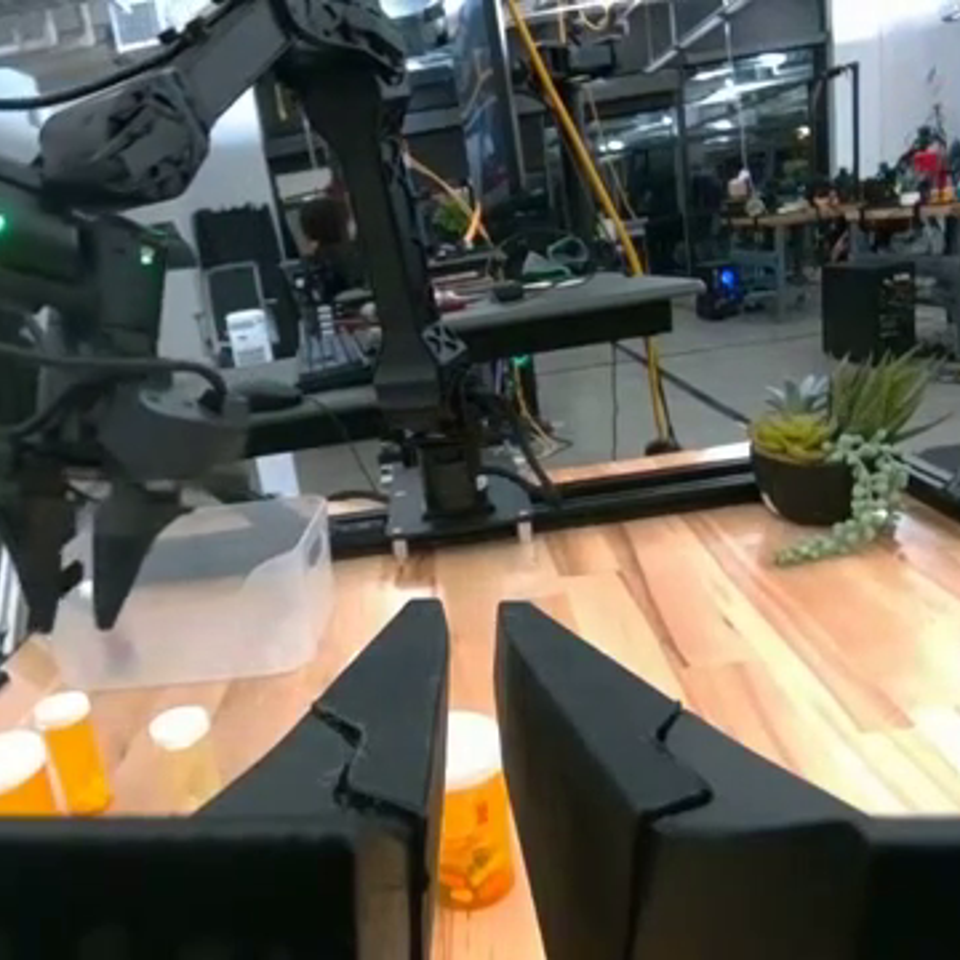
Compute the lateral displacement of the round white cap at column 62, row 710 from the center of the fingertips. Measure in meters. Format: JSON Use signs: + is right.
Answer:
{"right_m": -0.184}
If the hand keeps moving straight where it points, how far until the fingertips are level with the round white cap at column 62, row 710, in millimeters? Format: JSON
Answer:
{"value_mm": 277}
